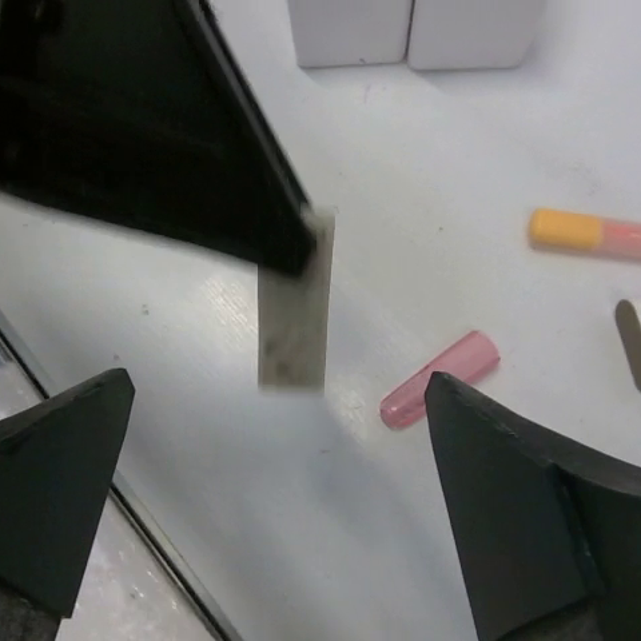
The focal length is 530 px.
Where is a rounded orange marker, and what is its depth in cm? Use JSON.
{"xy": [618, 239], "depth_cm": 34.6}
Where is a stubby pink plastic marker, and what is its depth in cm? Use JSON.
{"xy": [470, 358], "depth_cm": 33.7}
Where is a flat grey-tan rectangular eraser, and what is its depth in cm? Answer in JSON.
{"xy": [297, 314], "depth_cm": 15.1}
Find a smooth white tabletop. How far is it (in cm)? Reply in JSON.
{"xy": [192, 442], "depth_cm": 34.6}
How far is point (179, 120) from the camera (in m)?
0.122
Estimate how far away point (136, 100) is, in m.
0.119
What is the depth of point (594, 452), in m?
0.086
